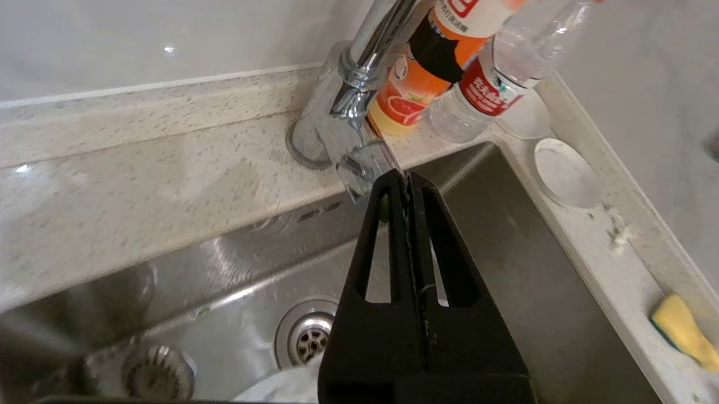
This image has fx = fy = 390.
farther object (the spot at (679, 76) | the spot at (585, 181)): the spot at (585, 181)
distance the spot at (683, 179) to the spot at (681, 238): 0.08 meters
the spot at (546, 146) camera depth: 0.51 meters
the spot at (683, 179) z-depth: 0.45 meters
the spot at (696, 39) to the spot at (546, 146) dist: 0.18 meters
